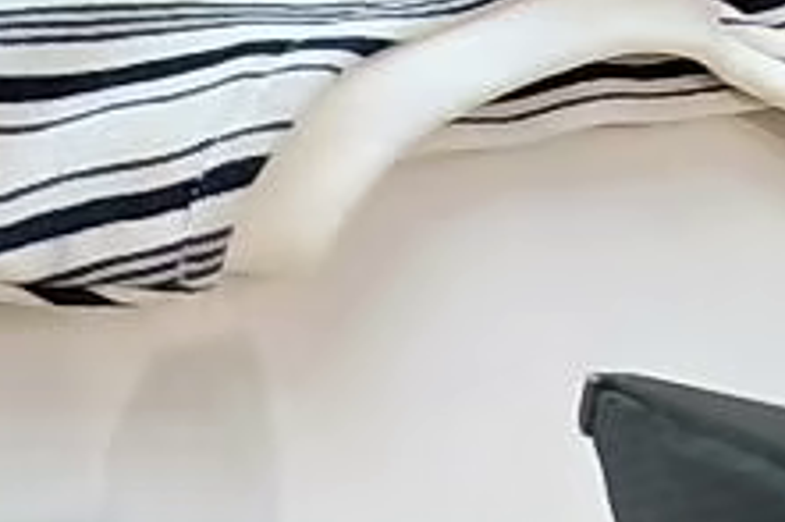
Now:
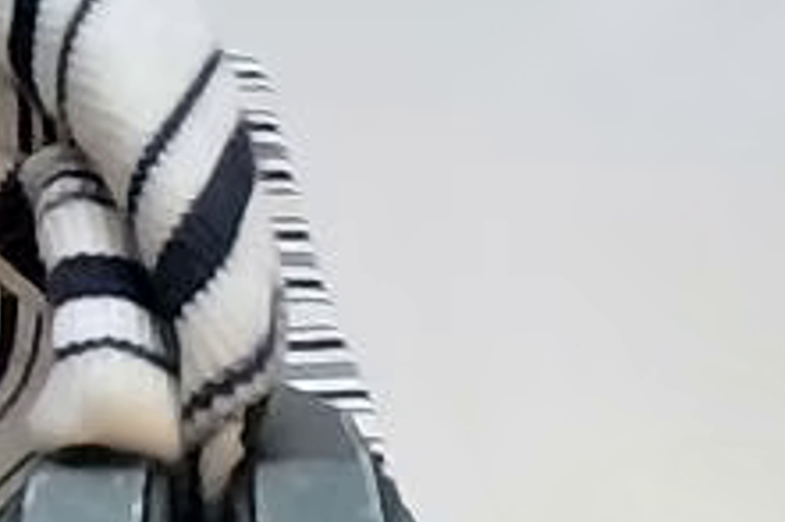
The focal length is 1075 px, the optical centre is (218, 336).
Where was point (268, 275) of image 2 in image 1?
moved
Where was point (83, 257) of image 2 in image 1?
moved
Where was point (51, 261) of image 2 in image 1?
moved
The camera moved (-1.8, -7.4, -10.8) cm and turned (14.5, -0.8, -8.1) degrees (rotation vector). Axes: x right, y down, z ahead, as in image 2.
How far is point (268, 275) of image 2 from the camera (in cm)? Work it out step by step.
Match in image 1: it moved, so can't triangulate
Depth ≈ 8.6 cm
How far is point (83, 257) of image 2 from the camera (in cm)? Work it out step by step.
Match in image 1: it moved, so can't triangulate
Depth ≈ 8.4 cm
